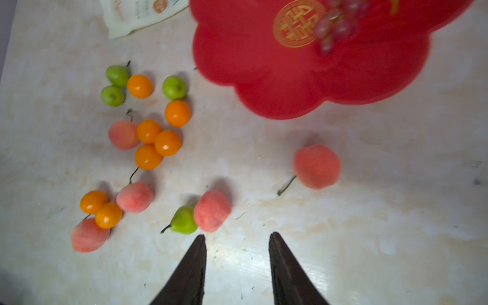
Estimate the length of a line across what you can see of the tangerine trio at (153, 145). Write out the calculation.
Physical span ≈ 5.4 cm
Endpoints: (142, 168), (162, 130)
Span in the image = sqrt((162 - 142)^2 + (168 - 130)^2) = 43 px
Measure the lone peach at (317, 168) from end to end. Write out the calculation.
Physical span ≈ 4.0 cm
Endpoints: (317, 144), (317, 189)
Span in the image = 189 - 144 = 45 px
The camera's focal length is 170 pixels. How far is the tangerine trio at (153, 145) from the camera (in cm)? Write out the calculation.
Distance = focal length * physical span / span in the image = 170 * 5.4 / 43 = 21.3 cm
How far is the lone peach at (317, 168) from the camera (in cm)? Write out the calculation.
Distance = focal length * physical span / span in the image = 170 * 4.0 / 45 = 15.1 cm
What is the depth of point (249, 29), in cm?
22.8
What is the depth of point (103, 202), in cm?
25.8
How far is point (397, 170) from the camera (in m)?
0.168
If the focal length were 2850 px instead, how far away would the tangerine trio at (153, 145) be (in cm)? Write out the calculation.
Distance = focal length * physical span / span in the image = 2850 * 5.4 / 43 = 357.9 cm
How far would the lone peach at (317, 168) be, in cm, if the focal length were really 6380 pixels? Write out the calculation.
Distance = focal length * physical span / span in the image = 6380 * 4.0 / 45 = 567.1 cm
